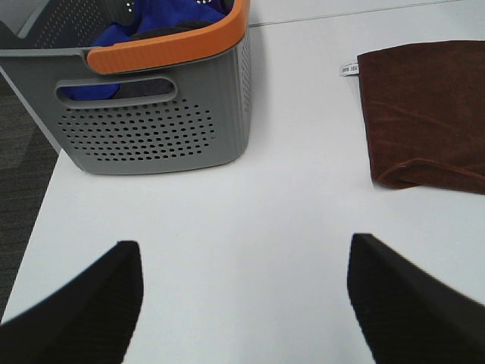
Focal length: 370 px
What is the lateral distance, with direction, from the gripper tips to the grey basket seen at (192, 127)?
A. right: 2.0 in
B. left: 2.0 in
B. left: 2.0 in
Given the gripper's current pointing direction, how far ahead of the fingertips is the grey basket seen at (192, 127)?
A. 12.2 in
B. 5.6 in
A. 12.2 in
